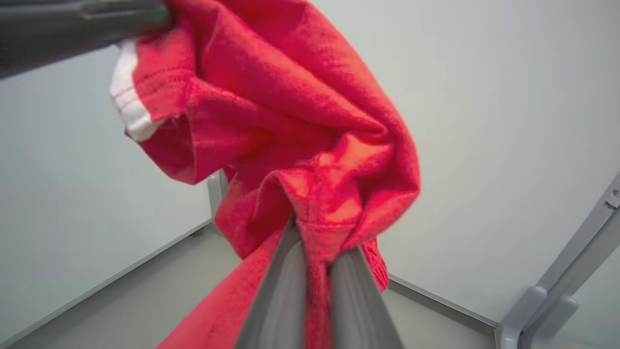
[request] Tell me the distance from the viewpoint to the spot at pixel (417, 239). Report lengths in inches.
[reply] 26.6 inches
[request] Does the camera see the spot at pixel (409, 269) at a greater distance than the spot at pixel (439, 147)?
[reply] yes
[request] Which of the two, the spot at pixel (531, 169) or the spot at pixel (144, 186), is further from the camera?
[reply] the spot at pixel (144, 186)
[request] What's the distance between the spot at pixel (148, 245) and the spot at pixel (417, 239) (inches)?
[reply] 31.0 inches
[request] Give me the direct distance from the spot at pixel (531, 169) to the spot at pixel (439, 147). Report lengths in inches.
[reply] 7.8 inches
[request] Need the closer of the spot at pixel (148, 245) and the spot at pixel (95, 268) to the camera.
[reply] the spot at pixel (95, 268)
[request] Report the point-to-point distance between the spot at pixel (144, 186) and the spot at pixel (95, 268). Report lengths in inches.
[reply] 9.1 inches
